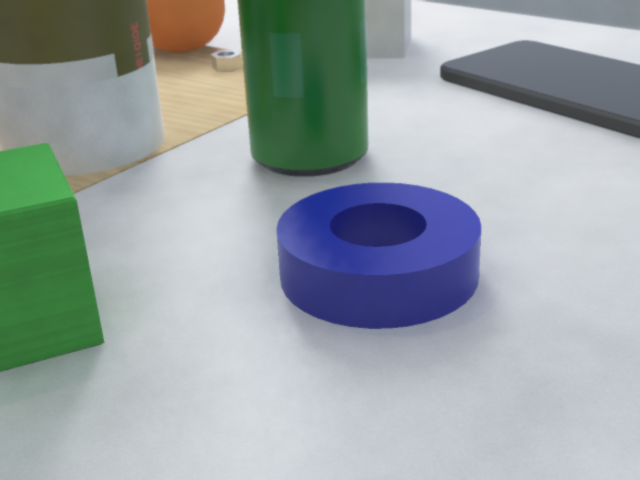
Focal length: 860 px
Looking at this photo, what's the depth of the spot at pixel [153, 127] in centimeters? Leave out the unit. 39.7
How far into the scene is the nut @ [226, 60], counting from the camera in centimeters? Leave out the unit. 50.6
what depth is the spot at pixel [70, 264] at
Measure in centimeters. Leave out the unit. 24.6
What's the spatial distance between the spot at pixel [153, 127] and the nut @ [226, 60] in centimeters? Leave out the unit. 12.4
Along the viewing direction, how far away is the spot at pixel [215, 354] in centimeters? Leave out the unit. 25.4
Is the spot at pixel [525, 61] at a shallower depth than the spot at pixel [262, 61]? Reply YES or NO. NO.
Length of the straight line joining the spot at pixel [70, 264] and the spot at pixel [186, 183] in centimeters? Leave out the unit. 12.6
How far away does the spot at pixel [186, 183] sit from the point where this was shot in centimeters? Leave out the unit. 36.7
